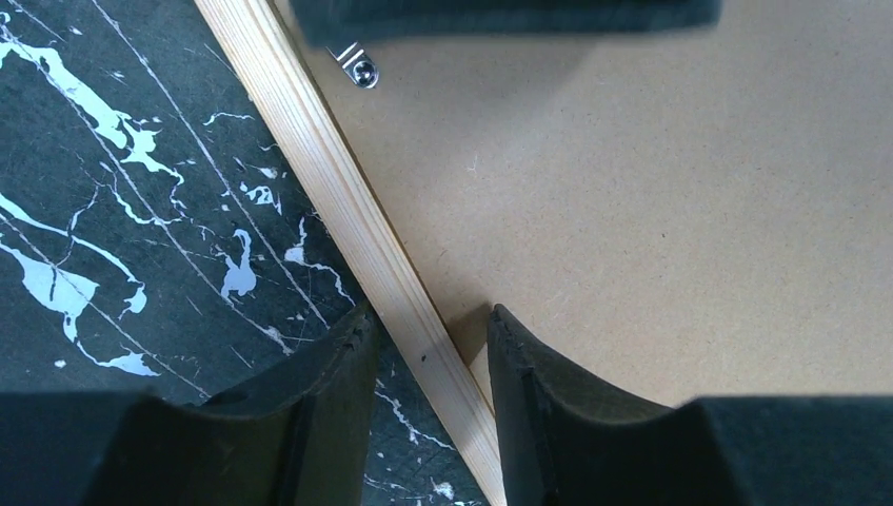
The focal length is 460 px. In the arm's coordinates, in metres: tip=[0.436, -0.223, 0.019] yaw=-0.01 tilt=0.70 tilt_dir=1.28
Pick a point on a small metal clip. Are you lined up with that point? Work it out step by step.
Small metal clip: pixel (358, 65)
Where the gripper would land if lowered straight down: (430, 311)
Gap right in the image ≈ -0.021 m
Gap up in the image ≈ 0.076 m
Image right, in the arm's axes = (cos(yaw), sin(yaw)) = (cos(-0.01), sin(-0.01)) = (1.000, -0.010)
Image up, in the arm's axes = (-sin(yaw), cos(yaw)) = (0.010, 1.000)
Move = gap right × image right + gap up × image up = -0.021 × (1.000, -0.010) + 0.076 × (0.010, 1.000) = (-0.020, 0.076) m
New position = tip + move = (0.436, -0.223) + (-0.020, 0.076) = (0.416, -0.147) m
Distance to move = √((-0.020)² + 0.076²) = 0.079 m
Lined up (within 0.02 m)? 0.079 ≥ 0.02, so no
